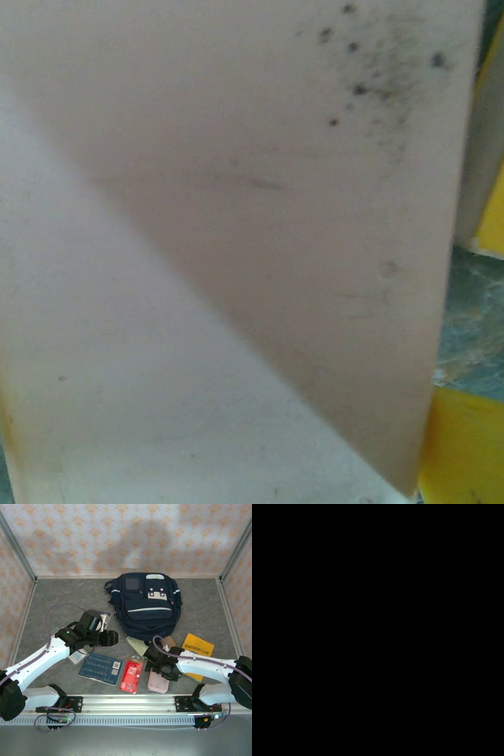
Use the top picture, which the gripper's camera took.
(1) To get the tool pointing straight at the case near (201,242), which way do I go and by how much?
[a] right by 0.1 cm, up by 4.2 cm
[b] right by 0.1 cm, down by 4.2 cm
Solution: [a]
